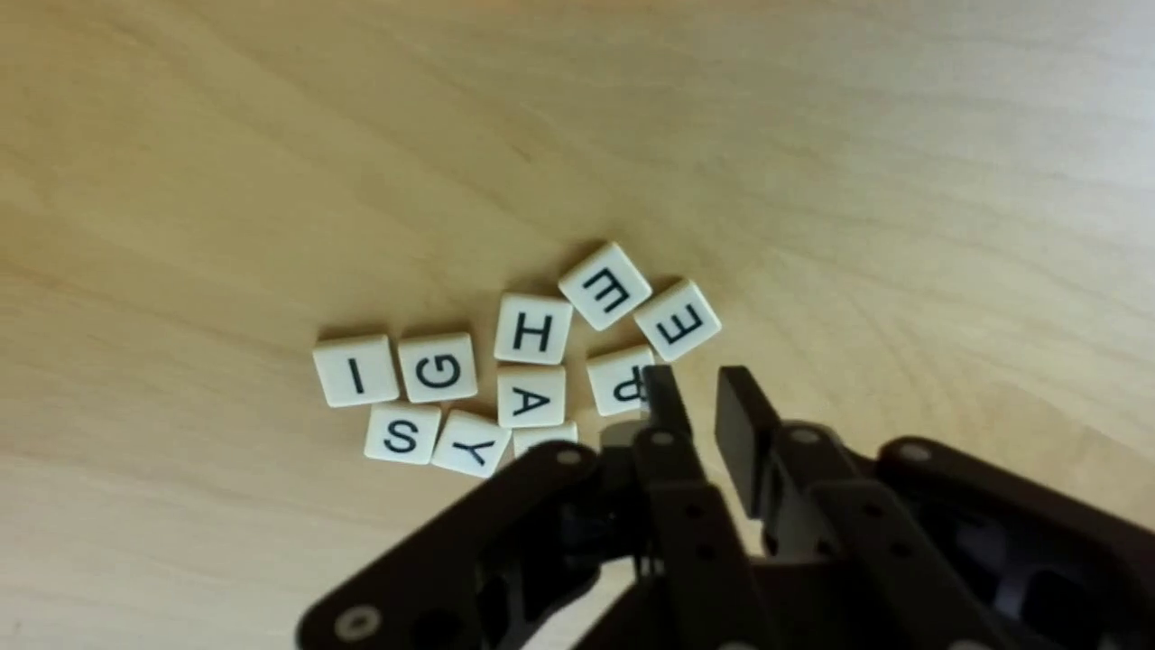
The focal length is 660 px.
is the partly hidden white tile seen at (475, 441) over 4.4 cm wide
no
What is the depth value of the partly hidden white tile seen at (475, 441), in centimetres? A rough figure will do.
19
